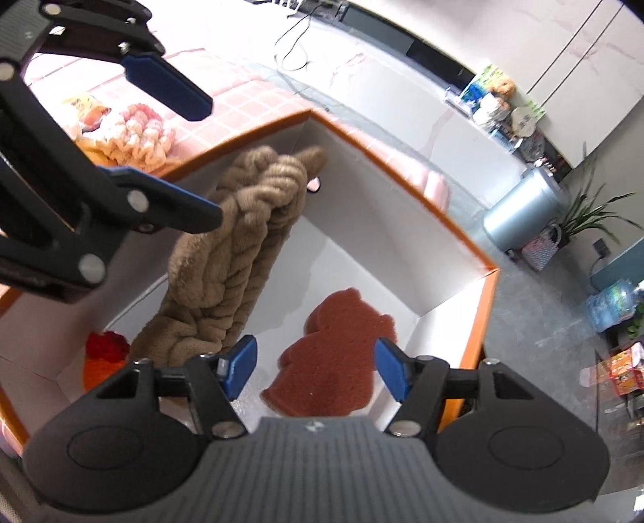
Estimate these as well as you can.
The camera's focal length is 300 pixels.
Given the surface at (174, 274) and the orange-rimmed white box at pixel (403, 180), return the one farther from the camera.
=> the orange-rimmed white box at pixel (403, 180)
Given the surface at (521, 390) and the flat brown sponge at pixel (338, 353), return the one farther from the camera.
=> the flat brown sponge at pixel (338, 353)
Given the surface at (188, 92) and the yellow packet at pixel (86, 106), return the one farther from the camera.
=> the yellow packet at pixel (86, 106)
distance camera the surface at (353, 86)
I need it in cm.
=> 120.5 centimetres
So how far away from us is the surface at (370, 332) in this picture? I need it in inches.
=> 9.4 inches
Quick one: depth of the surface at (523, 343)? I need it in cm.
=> 96.9 centimetres
